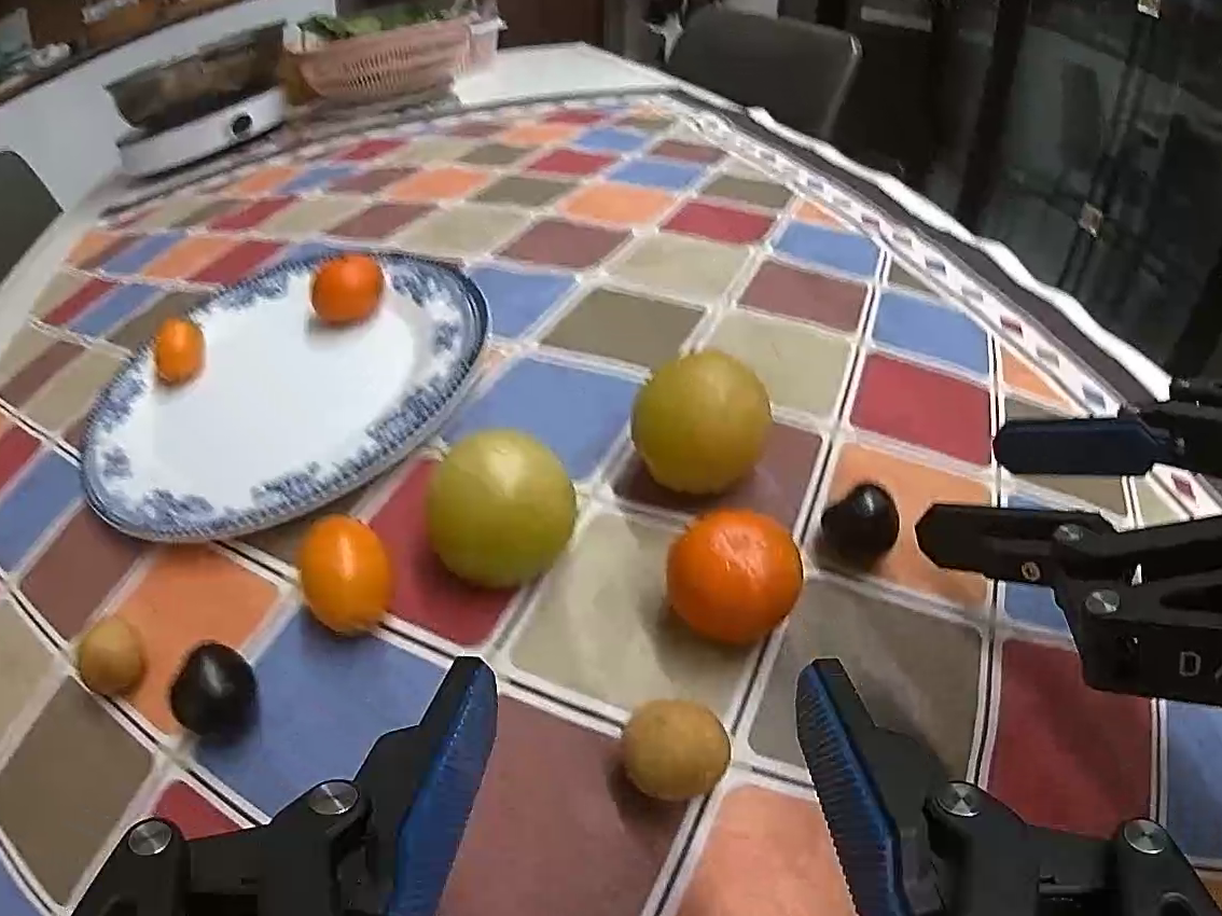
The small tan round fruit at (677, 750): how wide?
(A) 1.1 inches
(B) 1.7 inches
A

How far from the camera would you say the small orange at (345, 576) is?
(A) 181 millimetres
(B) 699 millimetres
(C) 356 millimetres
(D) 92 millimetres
A

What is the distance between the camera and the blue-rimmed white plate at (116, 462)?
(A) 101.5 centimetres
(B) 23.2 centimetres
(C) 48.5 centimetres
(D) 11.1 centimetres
B

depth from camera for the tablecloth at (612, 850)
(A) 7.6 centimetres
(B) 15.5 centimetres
B

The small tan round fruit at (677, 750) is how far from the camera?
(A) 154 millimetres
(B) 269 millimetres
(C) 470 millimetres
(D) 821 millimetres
A

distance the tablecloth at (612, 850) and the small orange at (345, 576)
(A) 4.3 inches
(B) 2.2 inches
A

